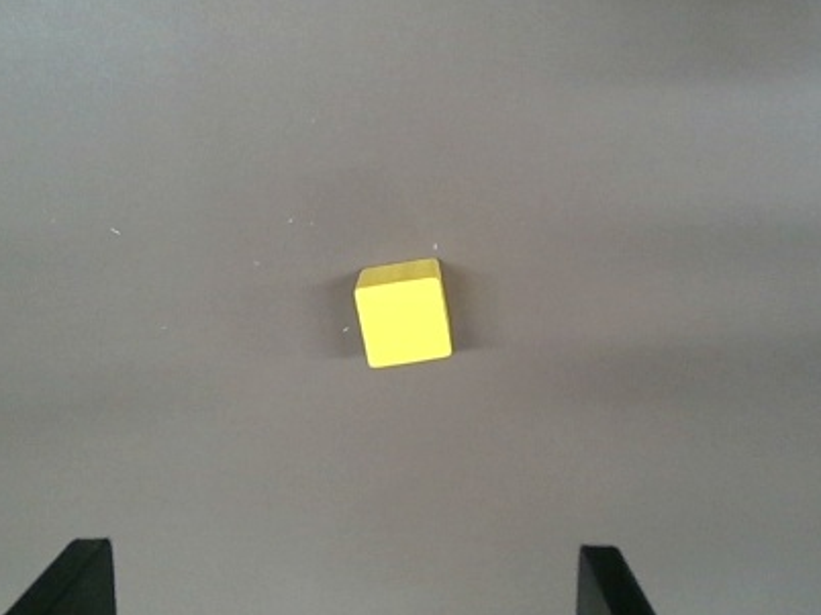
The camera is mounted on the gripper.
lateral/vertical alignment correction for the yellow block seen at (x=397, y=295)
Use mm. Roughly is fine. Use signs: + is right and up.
+9, +16

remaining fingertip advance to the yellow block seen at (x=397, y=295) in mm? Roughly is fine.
289

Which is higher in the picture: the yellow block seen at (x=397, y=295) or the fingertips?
the yellow block seen at (x=397, y=295)

